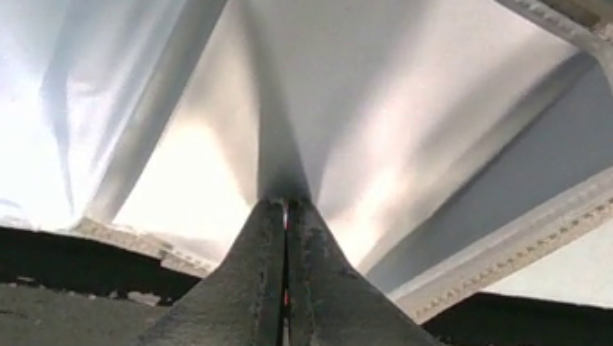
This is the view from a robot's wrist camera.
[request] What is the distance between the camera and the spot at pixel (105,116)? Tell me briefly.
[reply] The spot at pixel (105,116) sits 132 millimeters from the camera.
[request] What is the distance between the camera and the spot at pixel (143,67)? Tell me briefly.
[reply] The spot at pixel (143,67) sits 121 millimeters from the camera.
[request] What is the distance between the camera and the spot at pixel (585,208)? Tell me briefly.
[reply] The spot at pixel (585,208) sits 122 millimeters from the camera.
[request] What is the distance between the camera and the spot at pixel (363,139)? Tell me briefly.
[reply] The spot at pixel (363,139) sits 129 millimeters from the camera.
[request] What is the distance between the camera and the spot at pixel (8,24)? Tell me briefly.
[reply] The spot at pixel (8,24) sits 115 millimeters from the camera.
